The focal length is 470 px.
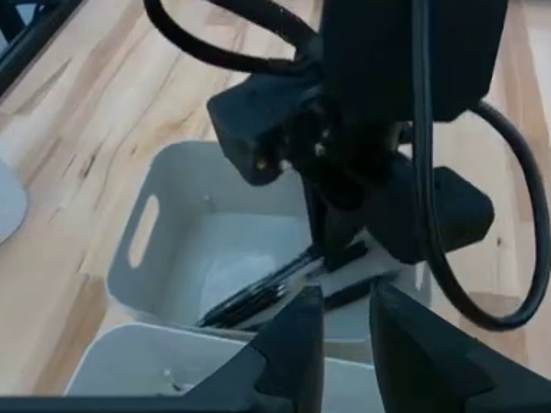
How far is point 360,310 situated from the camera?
337 millimetres

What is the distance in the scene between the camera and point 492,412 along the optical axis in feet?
0.162

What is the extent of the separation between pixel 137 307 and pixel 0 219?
0.594 ft

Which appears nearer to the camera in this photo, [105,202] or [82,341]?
[82,341]

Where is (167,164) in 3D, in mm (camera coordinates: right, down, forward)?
(-78, -30, 346)

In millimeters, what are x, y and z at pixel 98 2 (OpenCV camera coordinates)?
(-242, -280, 662)

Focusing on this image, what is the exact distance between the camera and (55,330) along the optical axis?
0.356m

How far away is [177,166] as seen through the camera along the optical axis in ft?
1.151

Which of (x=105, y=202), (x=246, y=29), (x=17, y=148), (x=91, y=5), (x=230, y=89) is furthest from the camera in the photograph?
(x=91, y=5)

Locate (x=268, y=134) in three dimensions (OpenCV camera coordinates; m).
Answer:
(-0.003, -0.033, 0.218)

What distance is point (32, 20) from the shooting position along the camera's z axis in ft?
2.008

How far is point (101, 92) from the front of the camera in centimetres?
53.4

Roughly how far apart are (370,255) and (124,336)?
19.1 centimetres

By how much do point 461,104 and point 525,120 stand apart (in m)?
0.345

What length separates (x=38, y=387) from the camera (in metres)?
0.329

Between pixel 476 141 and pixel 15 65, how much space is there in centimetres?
52.4

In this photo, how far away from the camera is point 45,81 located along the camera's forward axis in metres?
0.554

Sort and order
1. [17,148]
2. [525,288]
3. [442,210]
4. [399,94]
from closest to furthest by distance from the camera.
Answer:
[399,94] → [442,210] → [525,288] → [17,148]

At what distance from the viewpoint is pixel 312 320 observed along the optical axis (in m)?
0.085

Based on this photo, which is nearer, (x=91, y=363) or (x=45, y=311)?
(x=91, y=363)

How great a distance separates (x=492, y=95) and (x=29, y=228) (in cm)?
47.0

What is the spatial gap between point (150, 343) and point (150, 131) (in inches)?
10.77

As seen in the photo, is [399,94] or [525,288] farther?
[525,288]
